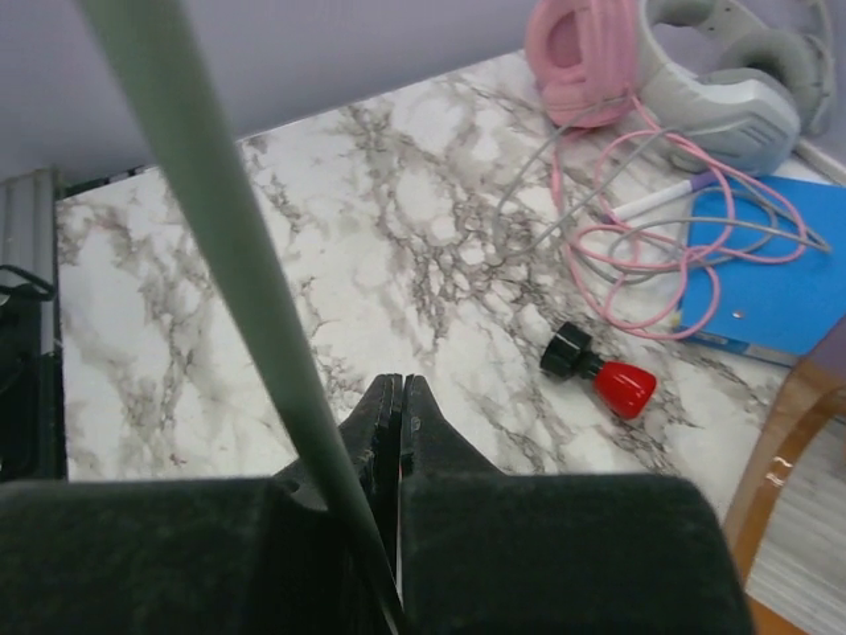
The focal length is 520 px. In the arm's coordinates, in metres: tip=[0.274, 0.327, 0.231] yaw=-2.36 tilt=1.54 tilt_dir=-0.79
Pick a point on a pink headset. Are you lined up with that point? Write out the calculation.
Pink headset: pixel (603, 46)
Going straight down, the gripper lands at: (438, 570)
Offset right in the picture ≈ 0.153 m
Offset up in the picture ≈ 0.374 m
Picture right, in the arm's axes = (cos(yaw), sin(yaw)) = (cos(-2.36), sin(-2.36)) = (-0.710, -0.704)
Picture up, in the arm's axes = (-sin(yaw), cos(yaw)) = (0.704, -0.710)
Move = offset right · picture right + offset up · picture up = 0.153 · (-0.710, -0.704) + 0.374 · (0.704, -0.710) = (0.155, -0.373) m
Goal = tip + move = (0.274, 0.327) + (0.155, -0.373) = (0.429, -0.046) m
Distance to move = √(0.155² + (-0.373)²) = 0.404 m
Lined up (within 0.02 m)? 0.404 ≥ 0.02, so no
